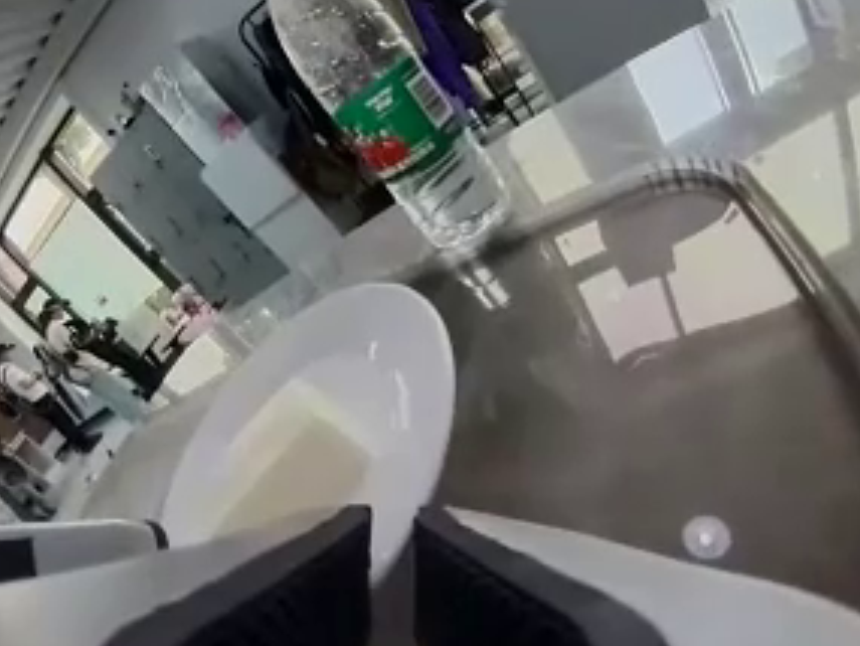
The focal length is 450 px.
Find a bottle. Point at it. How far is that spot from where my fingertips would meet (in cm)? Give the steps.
Where the fingertips would meet: pixel (363, 493), depth ~ 10.7 cm
Bottle: pixel (357, 58), depth ~ 23.4 cm
Ahead = object depth - fingertip depth = 23.4 - 10.7 = 12.7 cm
Right of the fingertips ~ -1.2 cm
Down from the fingertips ~ -17.5 cm
Total distance = sqrt(ahead**2 + right**2 + down**2) = sqrt(12.7**2 + (-1.2)**2 + (-17.5)**2) = 21.7 cm
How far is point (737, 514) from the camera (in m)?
0.094
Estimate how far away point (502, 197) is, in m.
0.281
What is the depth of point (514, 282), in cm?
23.6
